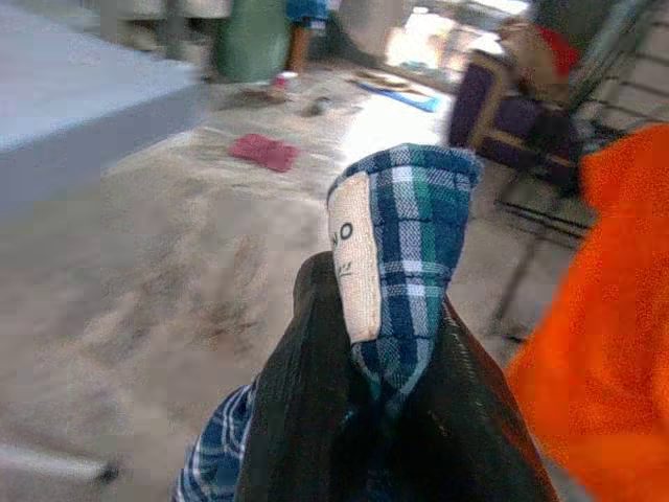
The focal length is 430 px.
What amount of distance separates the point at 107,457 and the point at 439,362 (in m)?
0.931

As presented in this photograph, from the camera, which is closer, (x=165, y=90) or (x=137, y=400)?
(x=165, y=90)

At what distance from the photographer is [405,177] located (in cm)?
6.4

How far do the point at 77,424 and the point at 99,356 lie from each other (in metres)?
0.145

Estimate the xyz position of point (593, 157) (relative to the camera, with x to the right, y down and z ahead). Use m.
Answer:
(0.471, -0.171, 0.769)

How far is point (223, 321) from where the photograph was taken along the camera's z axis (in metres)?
1.045

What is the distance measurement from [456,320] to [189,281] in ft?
3.694

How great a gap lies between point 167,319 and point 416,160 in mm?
1054

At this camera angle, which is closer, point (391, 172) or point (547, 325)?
point (391, 172)

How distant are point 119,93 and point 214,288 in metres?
0.839

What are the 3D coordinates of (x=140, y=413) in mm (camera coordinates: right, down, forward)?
(-396, 328, 846)

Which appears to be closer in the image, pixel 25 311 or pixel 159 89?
pixel 159 89

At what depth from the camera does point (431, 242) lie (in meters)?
0.062

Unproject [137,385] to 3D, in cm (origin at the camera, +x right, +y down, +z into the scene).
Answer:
(-41.9, 28.3, 88.3)

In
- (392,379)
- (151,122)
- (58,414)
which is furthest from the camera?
(58,414)

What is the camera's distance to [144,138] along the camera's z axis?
34.1 cm

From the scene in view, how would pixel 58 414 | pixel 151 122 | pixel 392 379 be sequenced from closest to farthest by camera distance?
pixel 392 379
pixel 151 122
pixel 58 414

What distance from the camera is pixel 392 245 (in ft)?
0.202

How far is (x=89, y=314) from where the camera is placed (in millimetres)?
976

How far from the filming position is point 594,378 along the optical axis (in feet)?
2.516

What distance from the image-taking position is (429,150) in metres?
0.065

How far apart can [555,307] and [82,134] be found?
838 millimetres

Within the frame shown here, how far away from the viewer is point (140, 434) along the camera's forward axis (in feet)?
2.692
